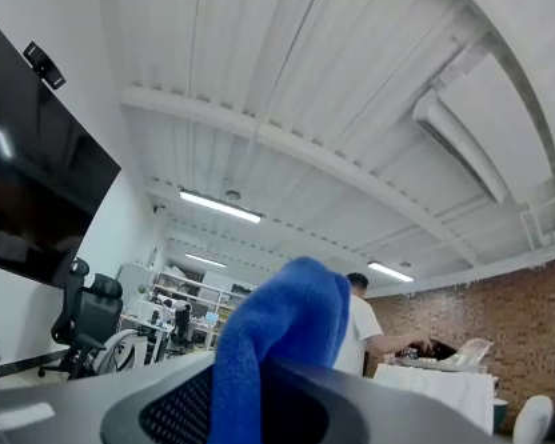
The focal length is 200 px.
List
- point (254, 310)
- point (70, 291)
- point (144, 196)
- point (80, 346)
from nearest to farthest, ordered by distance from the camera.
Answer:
point (254, 310)
point (80, 346)
point (70, 291)
point (144, 196)

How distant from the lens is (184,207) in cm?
365.6

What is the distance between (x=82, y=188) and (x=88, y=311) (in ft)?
3.551

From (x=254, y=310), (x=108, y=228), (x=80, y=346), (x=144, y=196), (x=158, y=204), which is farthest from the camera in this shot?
(x=158, y=204)

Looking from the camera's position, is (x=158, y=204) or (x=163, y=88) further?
(x=158, y=204)

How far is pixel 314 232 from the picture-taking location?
3712mm

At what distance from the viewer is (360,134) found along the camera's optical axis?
6.271 feet

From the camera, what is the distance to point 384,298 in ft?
15.209

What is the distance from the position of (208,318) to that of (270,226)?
2.443 m

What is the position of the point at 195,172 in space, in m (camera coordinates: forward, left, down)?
(2.812, 1.182, -0.758)

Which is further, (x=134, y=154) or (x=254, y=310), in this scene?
(x=134, y=154)

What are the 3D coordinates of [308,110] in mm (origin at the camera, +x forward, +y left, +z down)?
(1806, -308, -1031)

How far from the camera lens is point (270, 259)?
4.605 m

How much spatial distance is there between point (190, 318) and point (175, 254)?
1.503m

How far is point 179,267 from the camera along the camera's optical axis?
423.9cm

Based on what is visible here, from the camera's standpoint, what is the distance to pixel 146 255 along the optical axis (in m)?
3.387

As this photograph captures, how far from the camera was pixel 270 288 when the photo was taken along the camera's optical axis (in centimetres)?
9.1

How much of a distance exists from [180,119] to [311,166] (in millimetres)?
1580

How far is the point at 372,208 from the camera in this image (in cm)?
281.2

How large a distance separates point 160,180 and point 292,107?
2.473m

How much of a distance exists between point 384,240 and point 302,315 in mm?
3843

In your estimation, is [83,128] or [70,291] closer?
[83,128]

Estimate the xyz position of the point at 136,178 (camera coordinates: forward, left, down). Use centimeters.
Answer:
(257.8, 206.3, -73.4)
